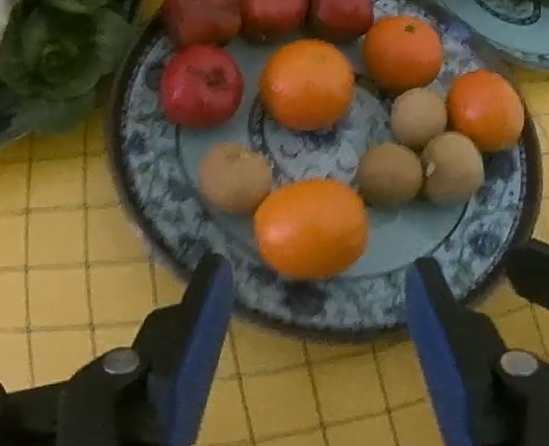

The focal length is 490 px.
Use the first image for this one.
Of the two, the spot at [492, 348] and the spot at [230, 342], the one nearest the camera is the spot at [492, 348].
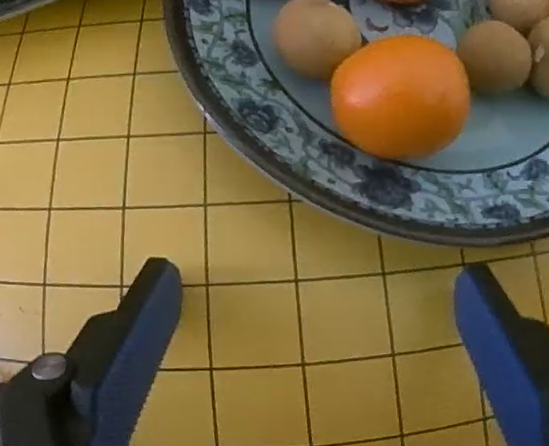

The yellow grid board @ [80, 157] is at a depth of 0.14 m.
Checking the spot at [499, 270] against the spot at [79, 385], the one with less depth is the spot at [79, 385].
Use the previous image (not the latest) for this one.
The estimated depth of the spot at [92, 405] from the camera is 0.07 m.
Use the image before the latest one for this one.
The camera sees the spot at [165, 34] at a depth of 0.19 m.
